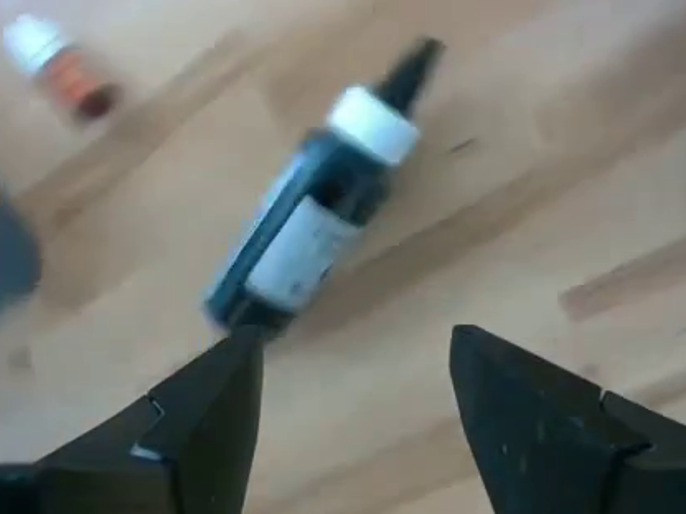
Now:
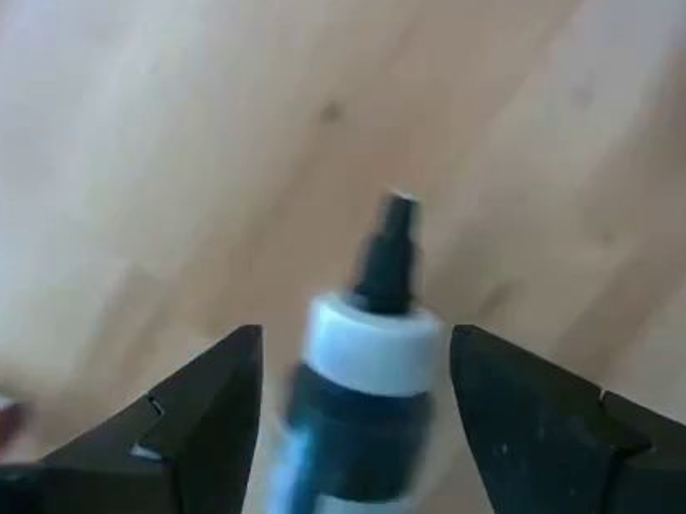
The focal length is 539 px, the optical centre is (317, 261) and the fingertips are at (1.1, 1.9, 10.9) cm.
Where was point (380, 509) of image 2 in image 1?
[334, 225]
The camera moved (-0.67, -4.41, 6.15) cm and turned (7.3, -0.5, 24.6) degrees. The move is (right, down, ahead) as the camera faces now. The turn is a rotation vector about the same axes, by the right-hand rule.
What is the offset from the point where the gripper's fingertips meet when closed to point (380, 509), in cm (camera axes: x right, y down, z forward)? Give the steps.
Match in image 1: (334, 225)
Lens distortion: small
With the camera's turn undone = (334, 225) rotated by (-7.3, 0.5, -24.6) degrees = (337, 287)
Disparity in y = 287 − 509 = -222 px
Pixels from centre = 287 − 261 = 26 px
Depth = (focal length × move down − pixels from centre × move ahead) ÷ disparity = (539 × (-4.41) − 26 × 6.15) ÷ (-222) = (-2376.99 − 159.9) ÷ (-222) = -2536.89 ÷ (-222) = 11.4 cm
Right of the camera = (x − centre x) × depth ÷ focal length = (380 − 317) × 11.4 ÷ 539 = 1.3 cm
Down from the camera = (y − centre y) × depth ÷ focal length = (509 − 261) × 11.4 ÷ 539 = 5.2 cm
Offset = (right, down, depth) − fingertips = (1.3, 5.2, 11.4) − (1.1, 1.9, 10.9) = (0.2, 3.3, 0.5) cm
Between the fingers? no
